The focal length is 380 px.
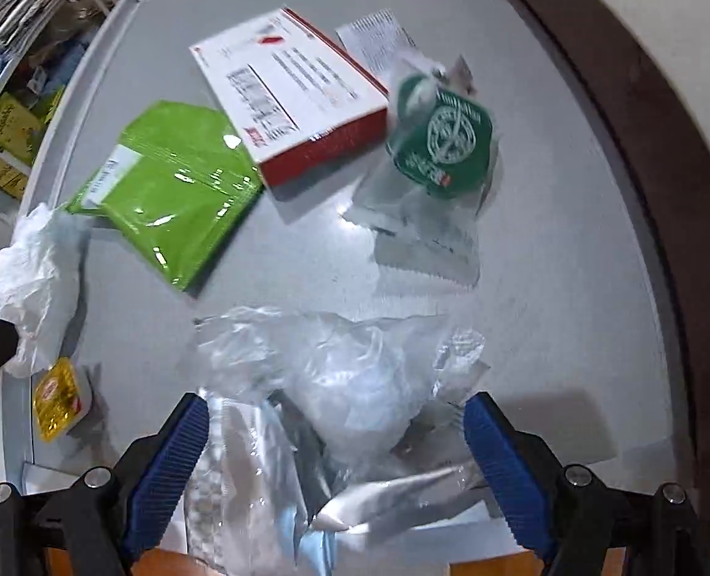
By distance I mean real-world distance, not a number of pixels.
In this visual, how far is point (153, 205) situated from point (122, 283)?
47 mm

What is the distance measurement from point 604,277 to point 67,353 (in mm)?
275

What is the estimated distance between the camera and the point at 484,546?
0.107 m

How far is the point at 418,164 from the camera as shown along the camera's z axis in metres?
0.130

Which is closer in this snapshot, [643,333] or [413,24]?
[643,333]

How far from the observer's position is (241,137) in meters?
0.151

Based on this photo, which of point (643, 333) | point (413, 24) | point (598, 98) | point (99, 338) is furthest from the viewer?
point (413, 24)

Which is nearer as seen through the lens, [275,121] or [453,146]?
[453,146]

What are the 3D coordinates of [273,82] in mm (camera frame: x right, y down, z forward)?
(-39, -101, 162)

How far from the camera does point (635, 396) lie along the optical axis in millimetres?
116

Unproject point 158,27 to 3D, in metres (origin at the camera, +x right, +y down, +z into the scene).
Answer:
(-0.184, -0.254, 0.264)

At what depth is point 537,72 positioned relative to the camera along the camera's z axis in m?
0.169

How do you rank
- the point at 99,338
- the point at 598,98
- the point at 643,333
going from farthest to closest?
the point at 99,338
the point at 598,98
the point at 643,333

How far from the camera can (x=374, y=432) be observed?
0.102 m

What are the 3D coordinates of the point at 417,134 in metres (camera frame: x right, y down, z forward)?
(0.022, -0.054, 0.125)

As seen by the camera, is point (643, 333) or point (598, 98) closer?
point (643, 333)

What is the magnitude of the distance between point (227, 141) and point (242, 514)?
170mm

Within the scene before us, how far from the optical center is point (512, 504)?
7.3 centimetres

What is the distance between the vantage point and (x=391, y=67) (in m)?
0.167

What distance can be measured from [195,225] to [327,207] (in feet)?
0.200

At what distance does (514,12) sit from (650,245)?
0.176 metres

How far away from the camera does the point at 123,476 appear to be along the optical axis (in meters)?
0.065

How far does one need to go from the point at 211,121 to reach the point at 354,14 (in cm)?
12.6
